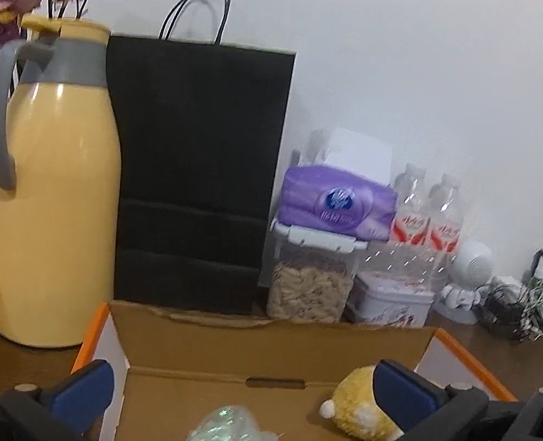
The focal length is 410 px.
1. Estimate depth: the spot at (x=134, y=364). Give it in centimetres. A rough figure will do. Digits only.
34
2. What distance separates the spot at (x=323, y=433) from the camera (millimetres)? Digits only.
308
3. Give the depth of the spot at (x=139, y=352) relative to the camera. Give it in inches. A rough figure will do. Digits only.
13
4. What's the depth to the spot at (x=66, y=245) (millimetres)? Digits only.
337
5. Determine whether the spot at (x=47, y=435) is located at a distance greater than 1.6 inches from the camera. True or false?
true
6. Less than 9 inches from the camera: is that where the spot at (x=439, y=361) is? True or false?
false
